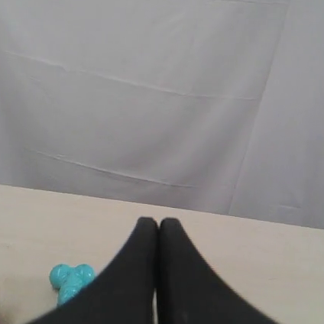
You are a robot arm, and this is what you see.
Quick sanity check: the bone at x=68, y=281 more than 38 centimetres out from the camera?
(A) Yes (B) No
(A)
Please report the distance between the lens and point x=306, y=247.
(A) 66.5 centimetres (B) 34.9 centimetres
(A)
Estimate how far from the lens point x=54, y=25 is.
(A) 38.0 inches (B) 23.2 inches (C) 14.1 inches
(A)
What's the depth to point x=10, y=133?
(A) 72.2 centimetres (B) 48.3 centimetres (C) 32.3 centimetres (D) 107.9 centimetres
(D)
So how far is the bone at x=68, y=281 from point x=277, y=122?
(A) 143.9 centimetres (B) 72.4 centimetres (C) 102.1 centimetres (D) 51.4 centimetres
(B)
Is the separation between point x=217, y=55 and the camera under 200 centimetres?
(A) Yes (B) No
(A)
